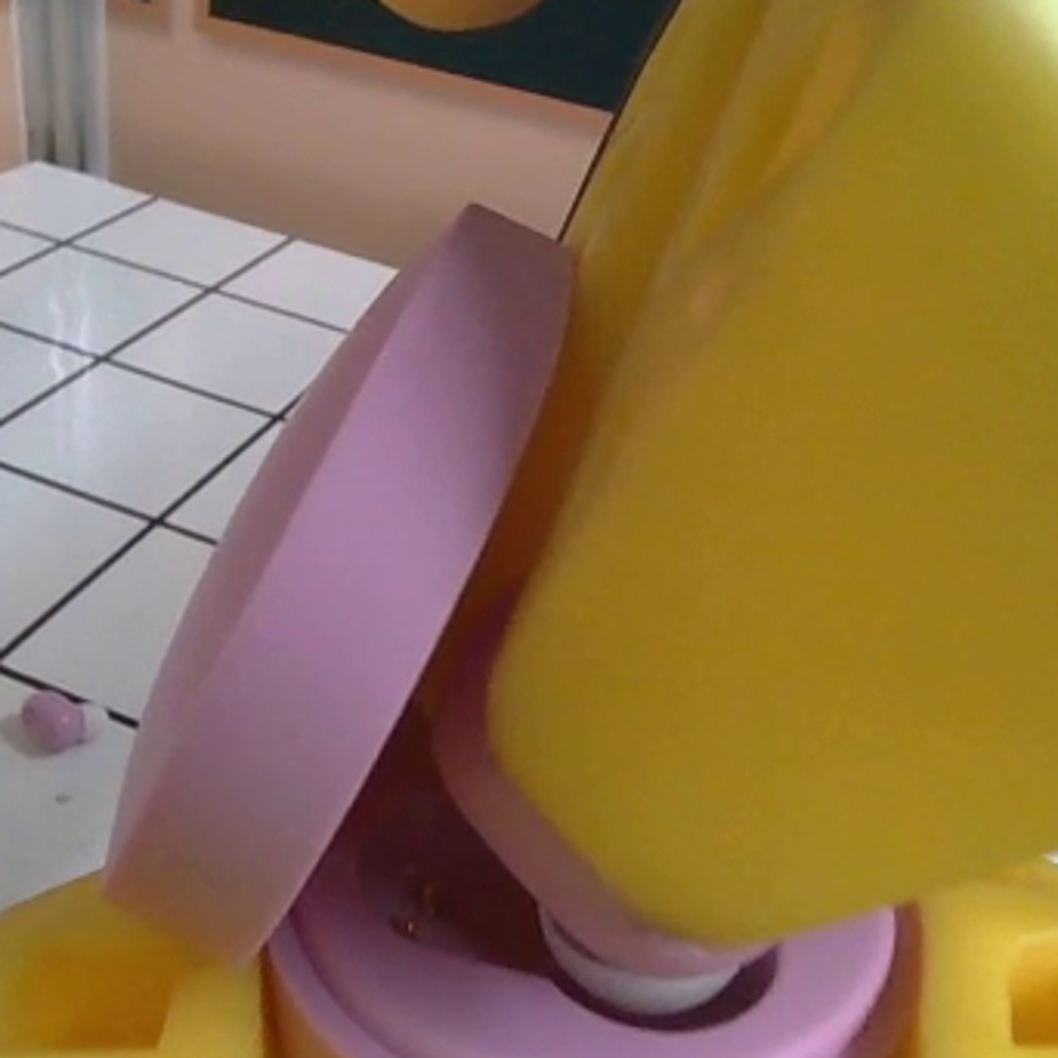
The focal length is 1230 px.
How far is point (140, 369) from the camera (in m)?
0.609
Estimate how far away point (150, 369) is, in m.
0.610
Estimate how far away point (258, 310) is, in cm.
68.4
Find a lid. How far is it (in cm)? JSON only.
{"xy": [329, 586], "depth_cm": 5.2}
